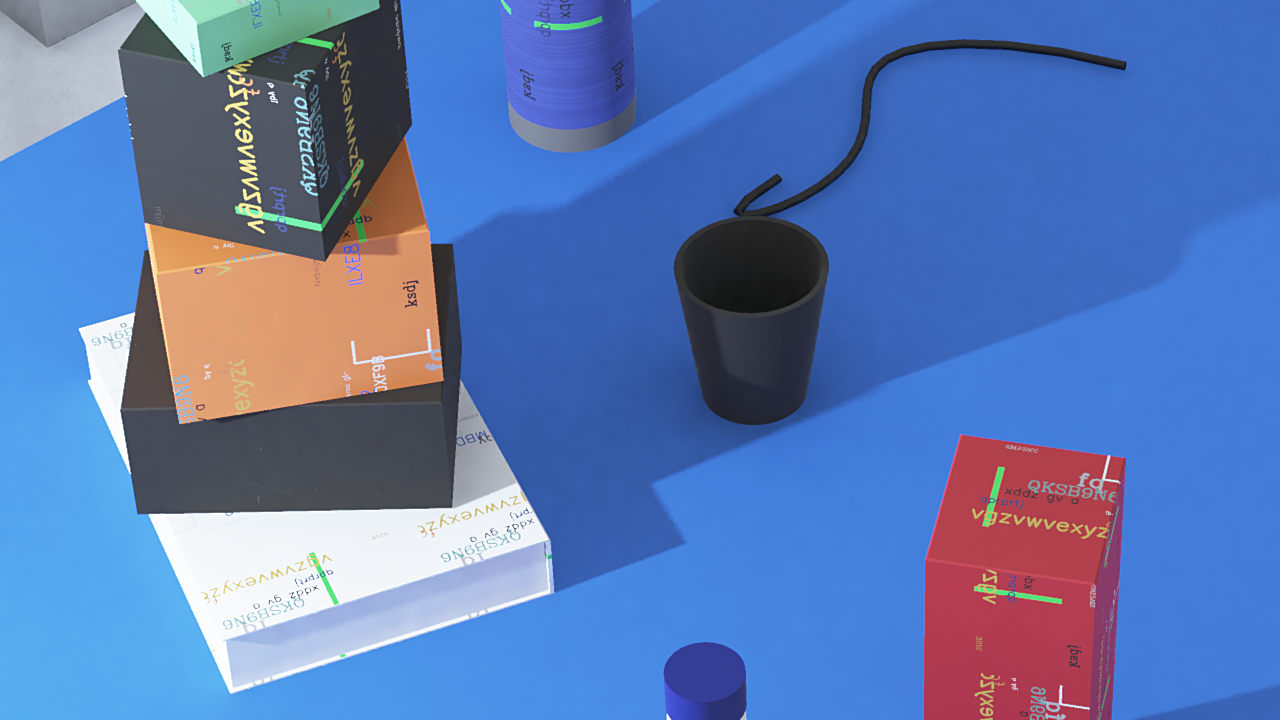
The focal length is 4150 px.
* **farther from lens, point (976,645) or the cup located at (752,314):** the cup located at (752,314)
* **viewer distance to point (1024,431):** 194 cm
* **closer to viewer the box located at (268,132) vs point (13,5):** the box located at (268,132)
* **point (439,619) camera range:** 186 cm
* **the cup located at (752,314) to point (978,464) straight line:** 27 cm
